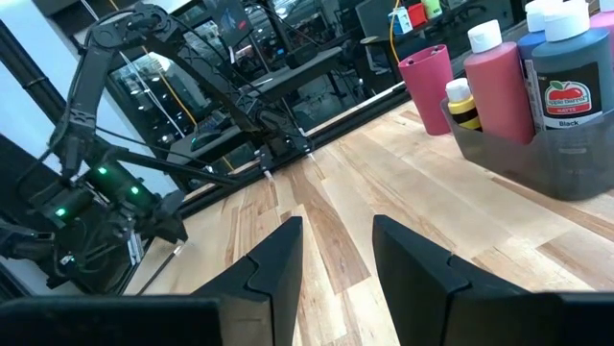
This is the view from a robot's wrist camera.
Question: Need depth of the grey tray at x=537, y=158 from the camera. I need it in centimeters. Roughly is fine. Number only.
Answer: 29

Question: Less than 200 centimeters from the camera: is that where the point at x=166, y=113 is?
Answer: no

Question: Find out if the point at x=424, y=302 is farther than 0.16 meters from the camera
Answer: no

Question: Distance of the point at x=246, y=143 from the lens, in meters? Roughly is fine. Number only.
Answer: 1.16

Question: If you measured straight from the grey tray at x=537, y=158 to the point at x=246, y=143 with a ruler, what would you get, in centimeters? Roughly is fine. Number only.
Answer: 99

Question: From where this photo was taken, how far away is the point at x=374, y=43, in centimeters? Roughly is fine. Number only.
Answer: 281

